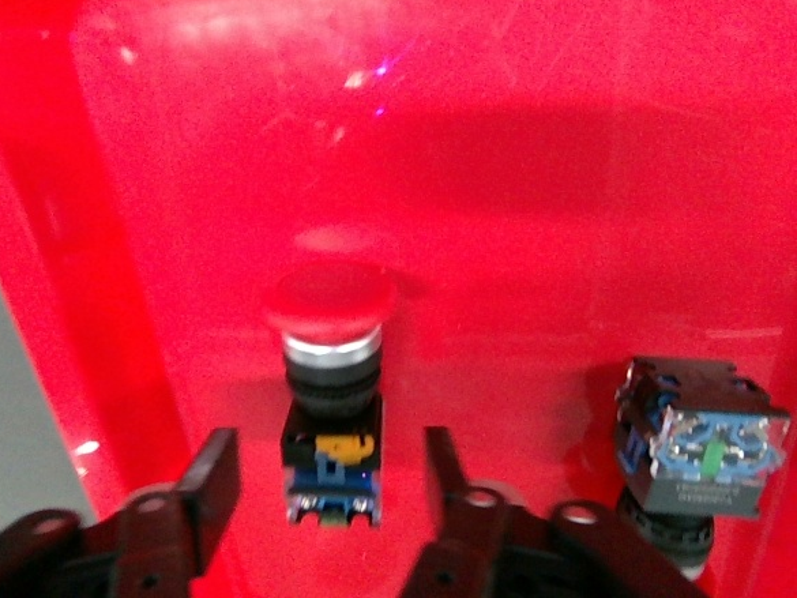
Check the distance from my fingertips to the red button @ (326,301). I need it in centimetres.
I estimate 5.9 cm.
